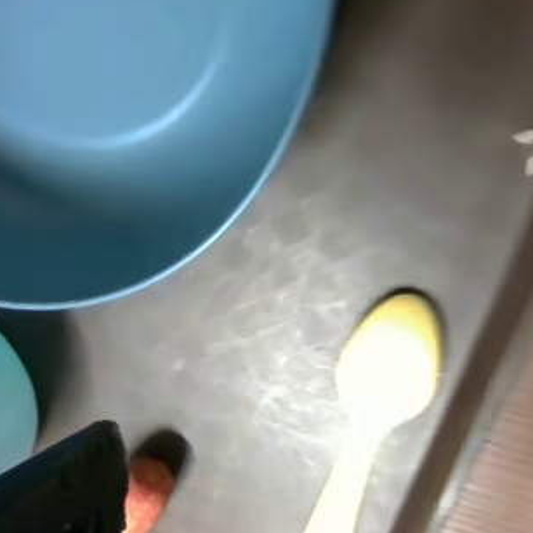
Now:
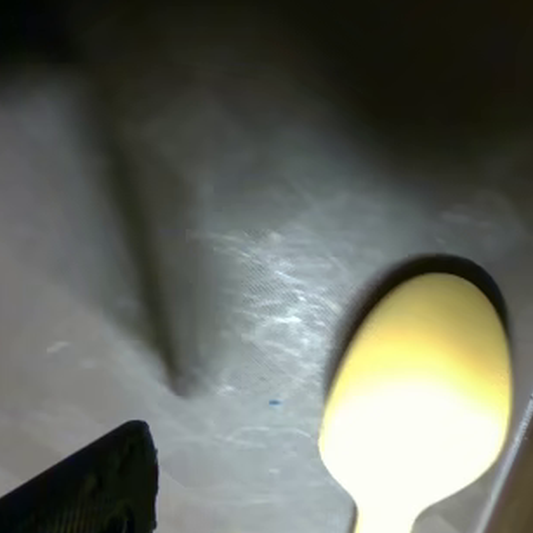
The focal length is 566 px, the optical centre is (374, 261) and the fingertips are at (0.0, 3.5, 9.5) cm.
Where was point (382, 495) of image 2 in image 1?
[366, 416]
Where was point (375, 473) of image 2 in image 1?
[365, 400]
